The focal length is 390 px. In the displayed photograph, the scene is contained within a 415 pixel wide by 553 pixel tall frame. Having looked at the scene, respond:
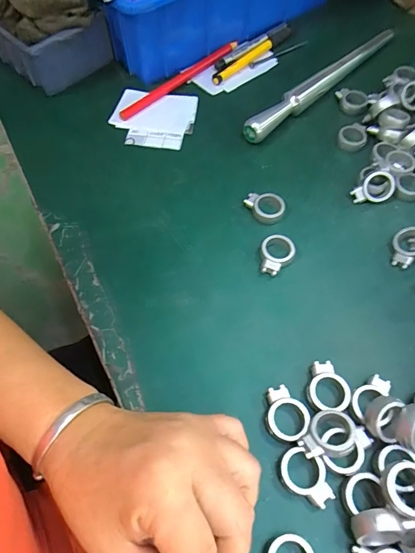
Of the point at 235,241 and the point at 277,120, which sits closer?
the point at 235,241

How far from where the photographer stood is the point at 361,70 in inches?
16.28

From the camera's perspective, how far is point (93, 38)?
376 mm

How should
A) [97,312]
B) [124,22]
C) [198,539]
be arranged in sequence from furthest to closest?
1. [124,22]
2. [97,312]
3. [198,539]

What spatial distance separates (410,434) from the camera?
228 millimetres

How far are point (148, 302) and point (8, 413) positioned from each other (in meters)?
0.116

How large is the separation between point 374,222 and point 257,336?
0.146m

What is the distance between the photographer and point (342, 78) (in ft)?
1.324

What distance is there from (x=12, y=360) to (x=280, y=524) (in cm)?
18.4

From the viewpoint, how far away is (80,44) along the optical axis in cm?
37.6

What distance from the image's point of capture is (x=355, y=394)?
9.85 inches

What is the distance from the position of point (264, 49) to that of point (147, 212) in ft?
0.809

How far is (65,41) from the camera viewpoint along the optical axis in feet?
1.198

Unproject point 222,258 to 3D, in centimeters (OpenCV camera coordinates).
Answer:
(1.2, -1.5, 30.9)

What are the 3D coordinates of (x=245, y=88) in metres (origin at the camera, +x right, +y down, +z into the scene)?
(0.040, -0.197, 0.408)

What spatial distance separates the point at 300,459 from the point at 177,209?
210 mm

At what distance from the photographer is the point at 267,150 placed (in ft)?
1.193

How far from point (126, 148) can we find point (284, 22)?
9.85 inches

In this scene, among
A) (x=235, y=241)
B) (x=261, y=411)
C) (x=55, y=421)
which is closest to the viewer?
(x=55, y=421)

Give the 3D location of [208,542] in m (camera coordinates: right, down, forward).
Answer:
(0.001, 0.120, 0.174)

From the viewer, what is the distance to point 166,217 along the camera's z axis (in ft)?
1.073

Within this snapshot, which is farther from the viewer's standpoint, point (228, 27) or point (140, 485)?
point (228, 27)

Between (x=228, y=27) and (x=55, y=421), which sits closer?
(x=55, y=421)
